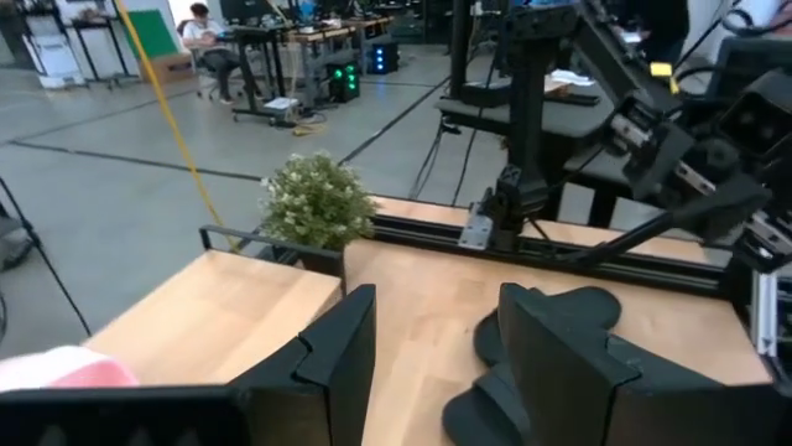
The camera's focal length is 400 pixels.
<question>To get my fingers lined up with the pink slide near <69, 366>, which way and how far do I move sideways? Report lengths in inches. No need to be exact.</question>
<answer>Left 10 inches.</answer>
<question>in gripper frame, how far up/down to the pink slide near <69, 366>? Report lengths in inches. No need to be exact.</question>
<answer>Down 6 inches.</answer>
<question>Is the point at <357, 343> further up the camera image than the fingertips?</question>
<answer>No.</answer>
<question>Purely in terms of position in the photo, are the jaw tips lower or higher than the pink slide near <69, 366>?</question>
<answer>Higher.</answer>
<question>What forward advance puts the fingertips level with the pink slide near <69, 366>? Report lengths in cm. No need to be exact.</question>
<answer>Approx. 14 centimetres.</answer>
